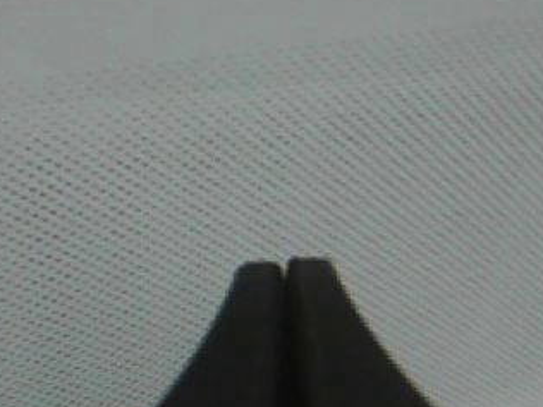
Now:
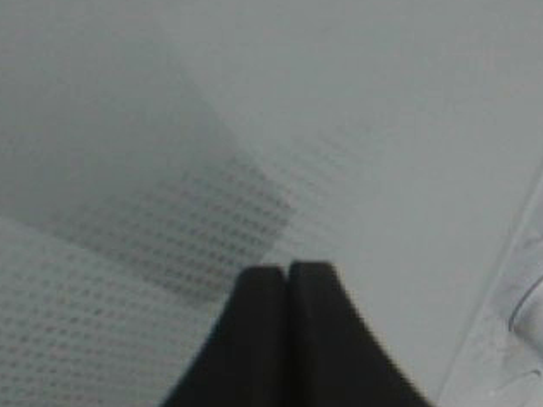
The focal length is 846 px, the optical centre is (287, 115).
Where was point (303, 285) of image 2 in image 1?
on the gripper
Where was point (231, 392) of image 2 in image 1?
on the gripper
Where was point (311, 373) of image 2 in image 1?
on the gripper
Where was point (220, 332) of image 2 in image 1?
on the gripper
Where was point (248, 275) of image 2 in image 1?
on the gripper
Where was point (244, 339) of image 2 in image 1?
on the gripper
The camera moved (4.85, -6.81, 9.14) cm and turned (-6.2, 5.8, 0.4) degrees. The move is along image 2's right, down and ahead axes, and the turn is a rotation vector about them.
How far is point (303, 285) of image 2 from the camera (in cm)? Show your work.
Same point in image 1: it moves with the camera, so can't triangulate
Estimated depth ≈ 10.7 cm
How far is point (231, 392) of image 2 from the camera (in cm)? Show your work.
Same point in image 1: it moves with the camera, so can't triangulate
Estimated depth ≈ 8.4 cm
